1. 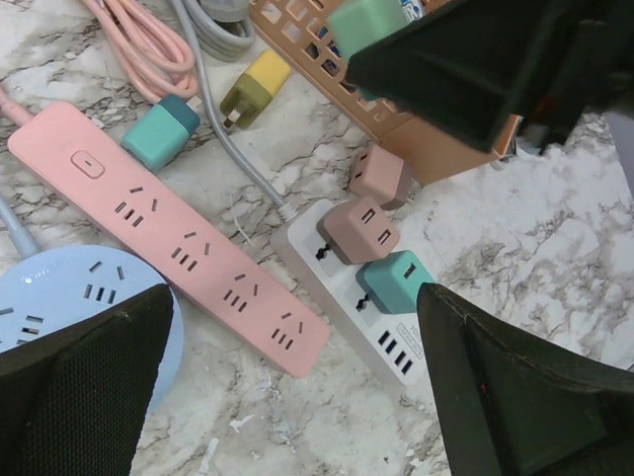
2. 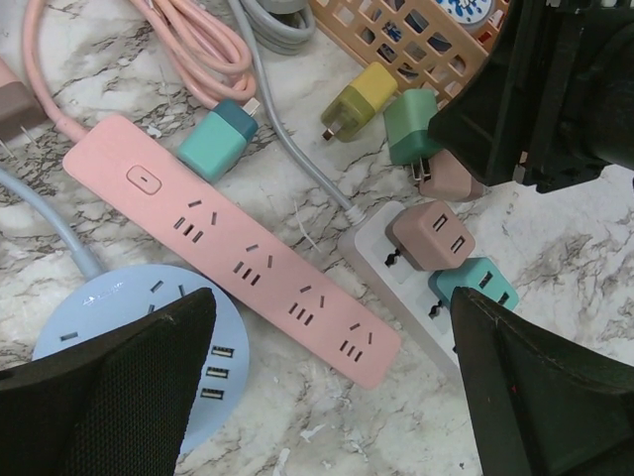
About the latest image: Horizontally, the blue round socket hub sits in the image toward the left.
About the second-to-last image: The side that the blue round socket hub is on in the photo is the left.
